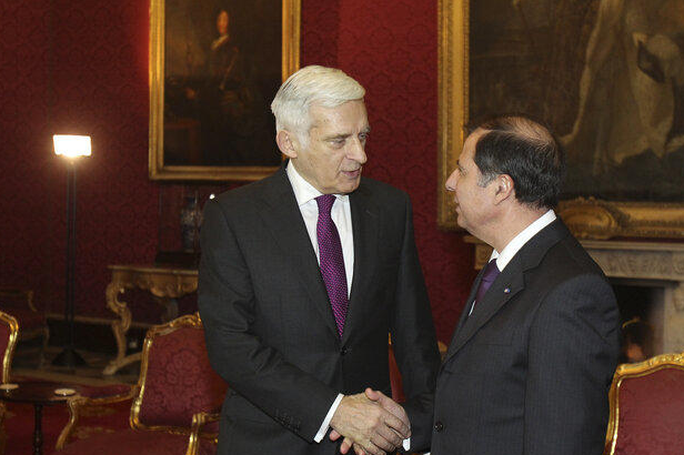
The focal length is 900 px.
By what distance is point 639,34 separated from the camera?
6479mm

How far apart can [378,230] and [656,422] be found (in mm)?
1645

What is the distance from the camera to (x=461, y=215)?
2057 mm

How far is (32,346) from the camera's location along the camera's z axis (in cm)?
910

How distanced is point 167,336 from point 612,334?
3.02 metres

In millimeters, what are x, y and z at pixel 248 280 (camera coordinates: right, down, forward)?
(-241, 136, 2315)

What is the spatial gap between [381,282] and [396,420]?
0.39 m

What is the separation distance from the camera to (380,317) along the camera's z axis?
2.43m

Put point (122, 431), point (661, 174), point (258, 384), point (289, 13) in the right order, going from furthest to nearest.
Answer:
1. point (289, 13)
2. point (661, 174)
3. point (122, 431)
4. point (258, 384)

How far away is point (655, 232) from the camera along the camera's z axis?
646 centimetres

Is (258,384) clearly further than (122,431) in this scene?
No

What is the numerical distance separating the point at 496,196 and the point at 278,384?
71cm

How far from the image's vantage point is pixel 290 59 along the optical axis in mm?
7930

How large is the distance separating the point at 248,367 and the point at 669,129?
504cm

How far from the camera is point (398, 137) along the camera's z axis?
299 inches

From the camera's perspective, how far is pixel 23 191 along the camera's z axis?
29.9 feet

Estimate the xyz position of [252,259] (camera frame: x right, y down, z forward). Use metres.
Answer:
(-0.23, 0.08, 2.31)

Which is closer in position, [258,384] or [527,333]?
[527,333]

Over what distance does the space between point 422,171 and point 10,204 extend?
13.9 ft

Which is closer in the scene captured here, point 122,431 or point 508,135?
point 508,135

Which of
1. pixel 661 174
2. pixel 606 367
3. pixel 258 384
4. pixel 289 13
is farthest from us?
pixel 289 13

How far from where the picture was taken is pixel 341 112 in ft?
7.61

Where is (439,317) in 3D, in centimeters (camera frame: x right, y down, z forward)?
(81, 76, 748)
